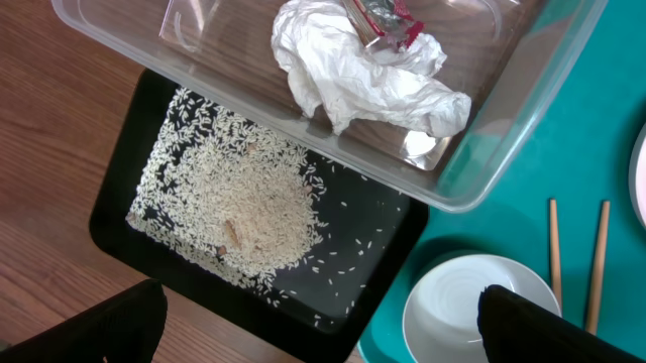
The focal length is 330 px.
I need to know which of the spot at pixel (x=27, y=272) and the spot at pixel (x=350, y=134) is farther from the camera. Answer in a sentence. Looking at the spot at pixel (x=27, y=272) and the spot at pixel (x=350, y=134), the one further back is the spot at pixel (x=27, y=272).
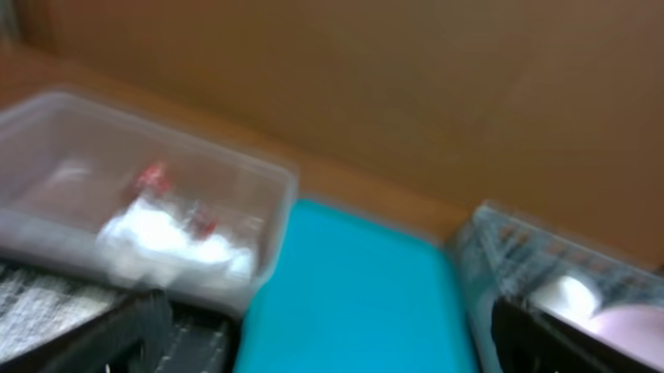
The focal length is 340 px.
I need to know which of the spot at pixel (x=464, y=64) and the spot at pixel (x=231, y=239) is farther from the camera. Answer in a sentence. Looking at the spot at pixel (x=464, y=64) and the spot at pixel (x=231, y=239), the one further back is the spot at pixel (x=464, y=64).
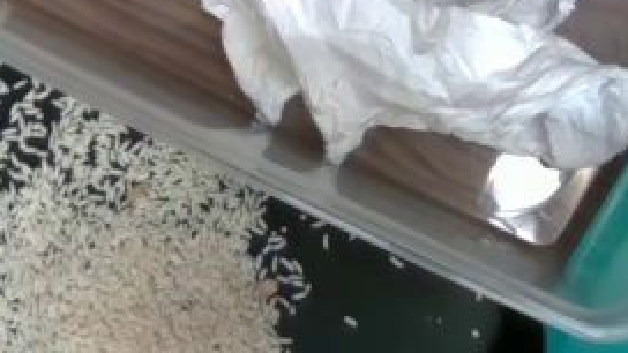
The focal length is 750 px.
I need to know which of the spot at pixel (x=262, y=308) and the spot at pixel (x=372, y=102) is farther from the camera. Answer in a sentence. Looking at the spot at pixel (x=262, y=308) and the spot at pixel (x=372, y=102), the one further back is the spot at pixel (x=262, y=308).
